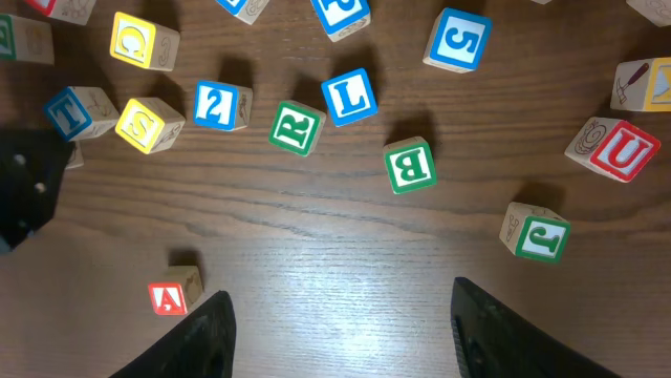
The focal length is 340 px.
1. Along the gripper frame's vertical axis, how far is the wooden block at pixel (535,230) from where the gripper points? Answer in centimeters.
Go 5.0 centimeters down.
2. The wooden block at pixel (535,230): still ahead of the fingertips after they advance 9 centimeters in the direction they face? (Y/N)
Y
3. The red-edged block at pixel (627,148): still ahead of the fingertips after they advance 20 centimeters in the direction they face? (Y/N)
N
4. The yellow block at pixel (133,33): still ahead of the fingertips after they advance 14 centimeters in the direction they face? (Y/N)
Y
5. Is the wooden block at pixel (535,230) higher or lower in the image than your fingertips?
The wooden block at pixel (535,230) is higher in the image.
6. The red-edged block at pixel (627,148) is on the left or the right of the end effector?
Right, judging by the image.
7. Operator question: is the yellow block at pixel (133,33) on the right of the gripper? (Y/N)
N
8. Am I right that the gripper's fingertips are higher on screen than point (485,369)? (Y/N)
Y.
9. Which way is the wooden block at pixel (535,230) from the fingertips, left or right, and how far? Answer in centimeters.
13.6 centimeters to the right.
